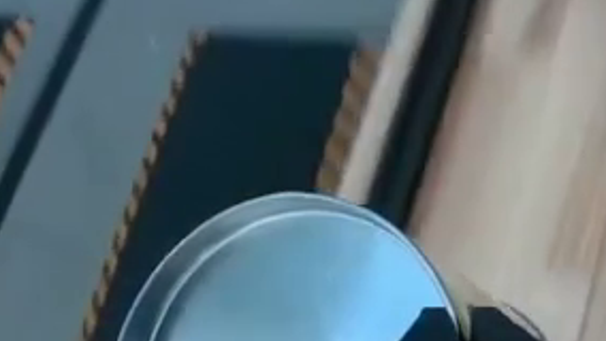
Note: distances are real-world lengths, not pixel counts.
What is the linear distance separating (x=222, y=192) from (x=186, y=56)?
37.9cm

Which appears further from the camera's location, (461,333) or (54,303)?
(54,303)

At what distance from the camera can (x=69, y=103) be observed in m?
1.769

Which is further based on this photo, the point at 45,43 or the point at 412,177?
the point at 45,43

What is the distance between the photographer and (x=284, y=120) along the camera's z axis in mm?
1462

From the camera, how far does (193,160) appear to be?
1.527 metres

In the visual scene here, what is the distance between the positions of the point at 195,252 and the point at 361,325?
3.7cm

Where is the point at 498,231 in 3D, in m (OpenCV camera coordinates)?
(0.096, 0.030, 0.330)

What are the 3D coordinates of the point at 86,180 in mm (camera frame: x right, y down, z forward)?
(-483, 25, 1647)

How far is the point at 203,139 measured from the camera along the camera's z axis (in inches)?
60.57

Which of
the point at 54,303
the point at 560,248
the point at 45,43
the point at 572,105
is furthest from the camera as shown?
the point at 45,43

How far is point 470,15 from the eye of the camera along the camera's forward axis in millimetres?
383

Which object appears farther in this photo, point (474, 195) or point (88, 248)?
point (88, 248)

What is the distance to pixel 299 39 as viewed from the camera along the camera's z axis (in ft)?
5.011

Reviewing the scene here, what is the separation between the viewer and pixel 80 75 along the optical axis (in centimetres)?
179.0

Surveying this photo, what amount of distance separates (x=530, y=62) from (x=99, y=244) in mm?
1340

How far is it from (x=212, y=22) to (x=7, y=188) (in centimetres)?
63.2

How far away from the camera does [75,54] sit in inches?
72.03

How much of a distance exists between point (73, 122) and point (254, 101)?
49.2 cm

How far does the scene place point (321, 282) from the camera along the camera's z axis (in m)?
0.124

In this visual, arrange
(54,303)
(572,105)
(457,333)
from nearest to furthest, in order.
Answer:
(457,333) → (572,105) → (54,303)

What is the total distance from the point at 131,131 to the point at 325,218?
1.570 meters

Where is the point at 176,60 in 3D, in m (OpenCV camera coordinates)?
(-0.284, -0.250, 1.668)
